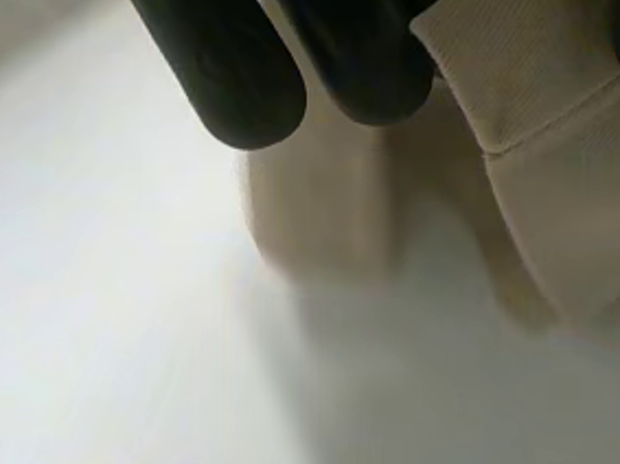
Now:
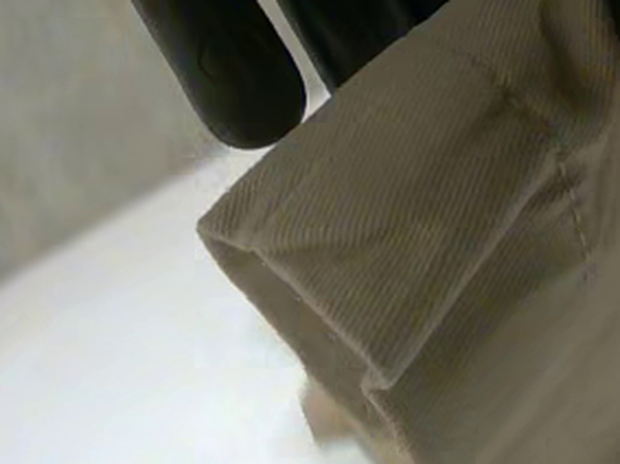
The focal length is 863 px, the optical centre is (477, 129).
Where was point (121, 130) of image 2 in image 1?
out of view
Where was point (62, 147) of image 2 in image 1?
out of view
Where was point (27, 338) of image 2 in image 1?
out of view
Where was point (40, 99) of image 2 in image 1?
out of view
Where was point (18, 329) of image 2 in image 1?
out of view
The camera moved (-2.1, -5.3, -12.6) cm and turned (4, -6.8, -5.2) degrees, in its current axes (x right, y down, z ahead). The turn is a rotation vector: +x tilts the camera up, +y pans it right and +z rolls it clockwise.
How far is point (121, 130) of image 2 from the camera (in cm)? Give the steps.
In image 1: out of view, so can't triangulate
Depth ≈ 75.6 cm
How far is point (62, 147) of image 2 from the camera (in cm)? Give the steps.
In image 1: out of view, so can't triangulate
Depth ≈ 74.3 cm
